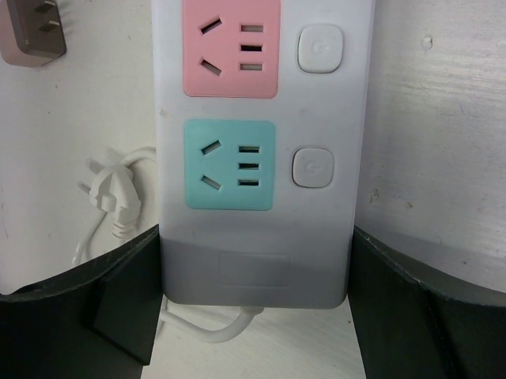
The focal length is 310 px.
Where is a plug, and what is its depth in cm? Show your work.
Position in the image: (113, 193)
Opposite edges: (97, 208), (132, 182)
Size in the image = √((132 - 97)² + (208 - 182)²) = 44 px
Actual size ≈ 3.1 cm
Distance = focal length · actual size / size in the image = 310 · 3.1 / 44 = 21.8 cm
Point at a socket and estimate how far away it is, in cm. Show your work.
Position in the image: (229, 153)
Opposite edges: (184, 164), (274, 166)
Size in the image = √((274 - 184)² + (166 - 164)²) = 90 px
Actual size ≈ 3.4 cm
Distance = focal length · actual size / size in the image = 310 · 3.4 / 90 = 11.7 cm
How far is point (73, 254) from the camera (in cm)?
28.7
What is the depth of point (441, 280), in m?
0.080
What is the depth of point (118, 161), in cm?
22.7
